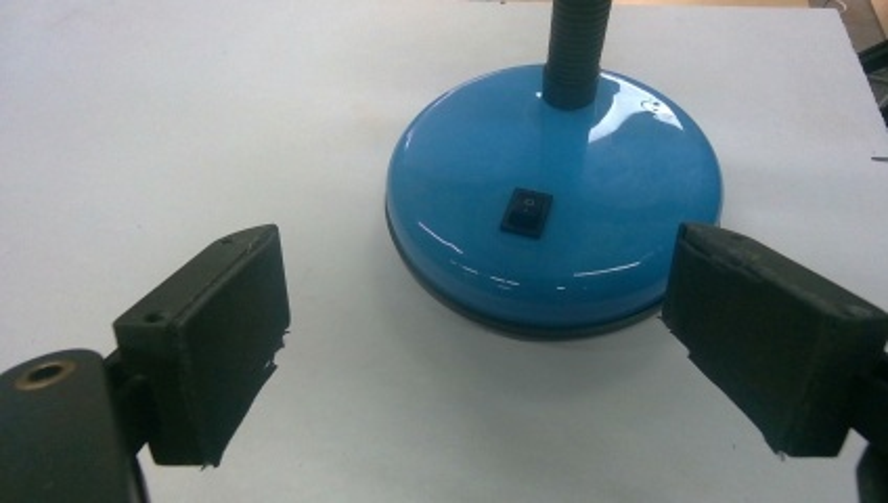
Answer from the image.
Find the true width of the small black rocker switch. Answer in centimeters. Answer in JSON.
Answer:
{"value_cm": 1.5}
